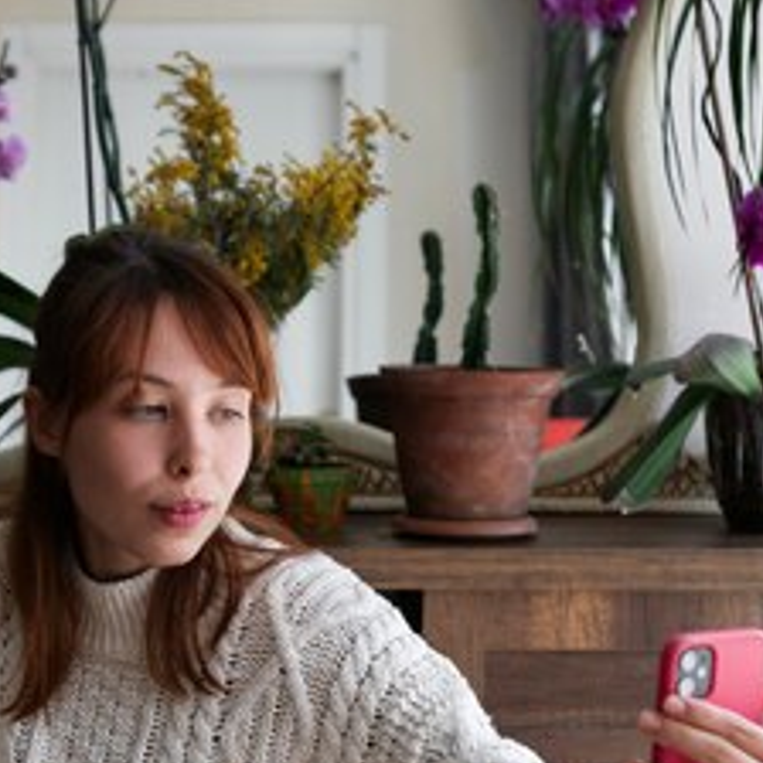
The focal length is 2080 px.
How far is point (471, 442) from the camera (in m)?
2.273
